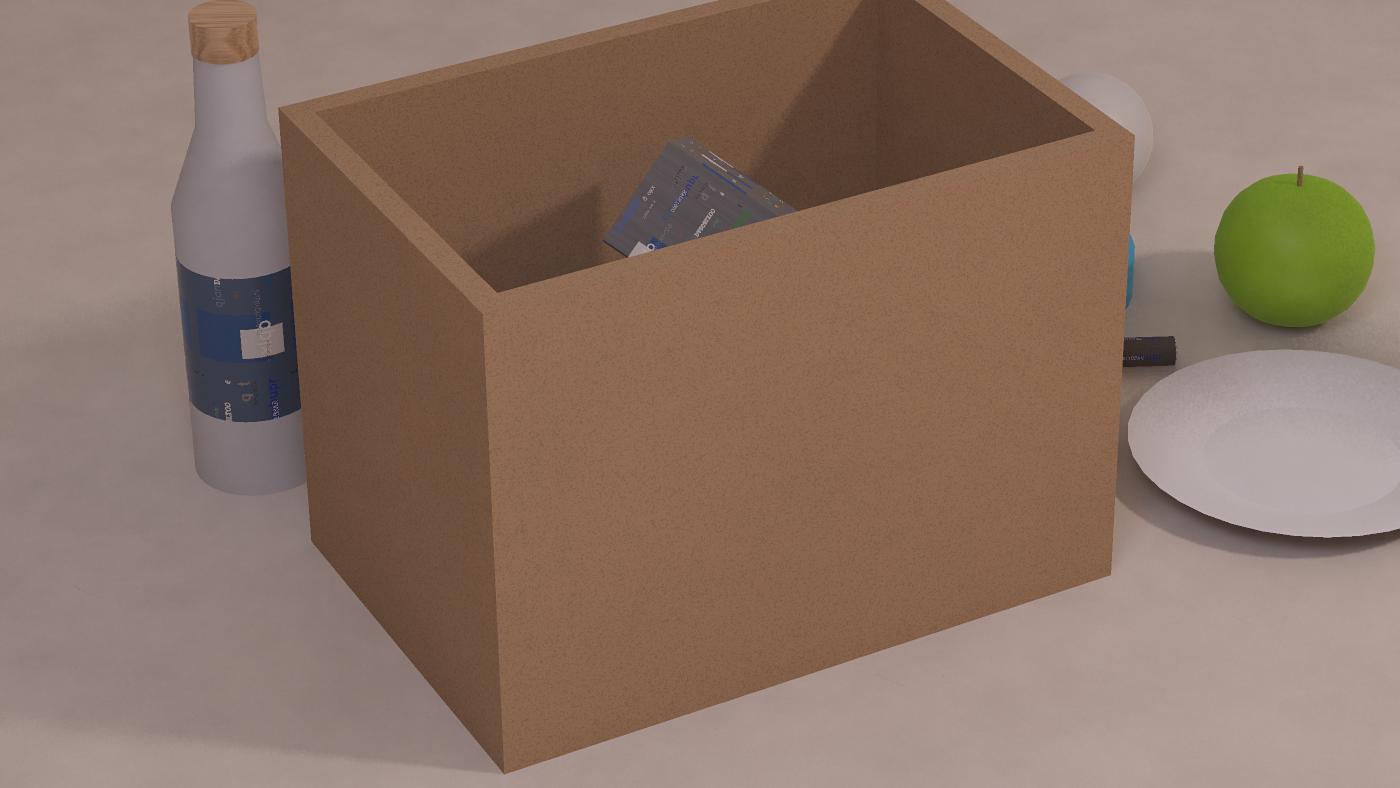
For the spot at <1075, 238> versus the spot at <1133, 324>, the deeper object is the spot at <1133, 324>.
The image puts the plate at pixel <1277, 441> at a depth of 178 cm.
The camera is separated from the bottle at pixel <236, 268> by 169 cm.
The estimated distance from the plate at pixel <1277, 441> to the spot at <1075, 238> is 24 cm.
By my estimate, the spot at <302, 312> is 165 cm from the camera.
